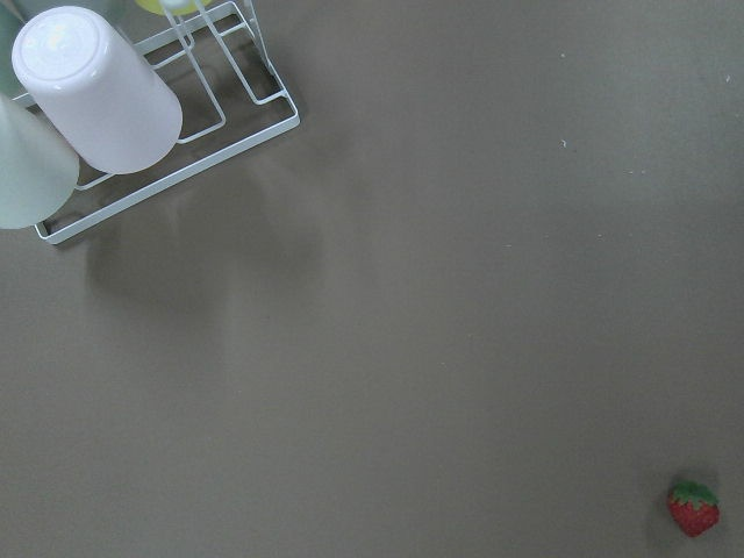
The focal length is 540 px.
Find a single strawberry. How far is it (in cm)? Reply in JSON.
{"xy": [694, 508], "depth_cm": 36.6}
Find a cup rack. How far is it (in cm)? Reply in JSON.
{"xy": [177, 176], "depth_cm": 43.7}
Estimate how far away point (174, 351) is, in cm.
41.1
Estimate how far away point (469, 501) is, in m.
0.386
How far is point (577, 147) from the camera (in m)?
0.456
